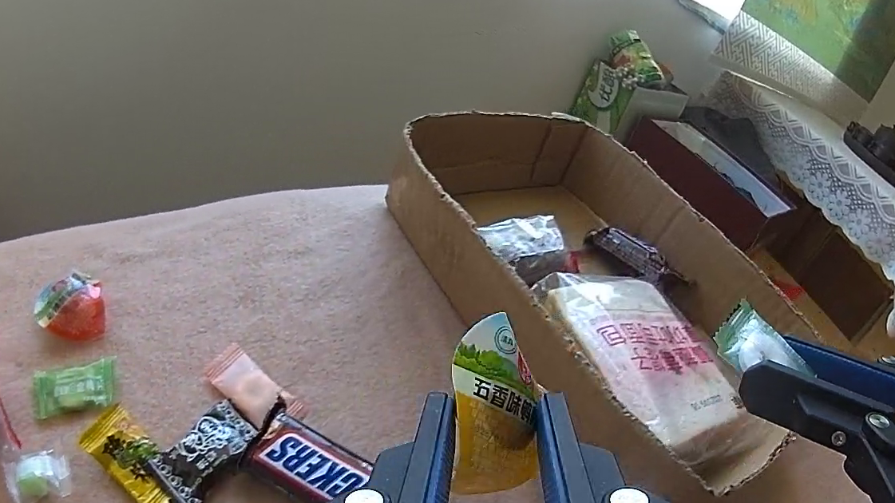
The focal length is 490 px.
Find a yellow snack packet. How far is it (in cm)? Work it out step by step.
Position in the image: (494, 390)
Opposite edges: (494, 314), (494, 490)
Apparent size = 490 − 314 = 176 px
Physical size ≈ 4.4 cm
Distance from the camera = focal length × physical size / apparent size = 490 × 4.4 / 176 = 12.2 cm
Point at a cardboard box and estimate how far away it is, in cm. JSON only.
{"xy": [467, 167], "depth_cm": 33.4}
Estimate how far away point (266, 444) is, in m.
0.166
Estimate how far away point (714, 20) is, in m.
0.925
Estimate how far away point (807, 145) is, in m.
0.949
